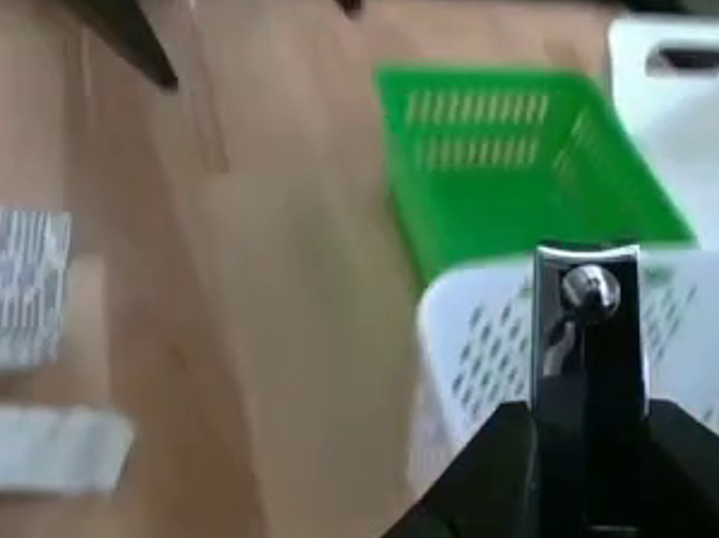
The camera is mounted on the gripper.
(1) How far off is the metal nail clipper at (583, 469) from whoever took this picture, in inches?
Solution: Looks like 4 inches.
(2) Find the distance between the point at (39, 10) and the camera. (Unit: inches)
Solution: I'd estimate 18 inches.
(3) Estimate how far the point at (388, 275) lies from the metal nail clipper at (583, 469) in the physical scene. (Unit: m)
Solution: 0.26 meters
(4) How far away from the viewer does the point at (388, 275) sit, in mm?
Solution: Looks like 357 millimeters.
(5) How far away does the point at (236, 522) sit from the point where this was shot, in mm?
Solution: 272 millimeters or so.
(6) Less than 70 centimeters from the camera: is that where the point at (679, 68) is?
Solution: yes
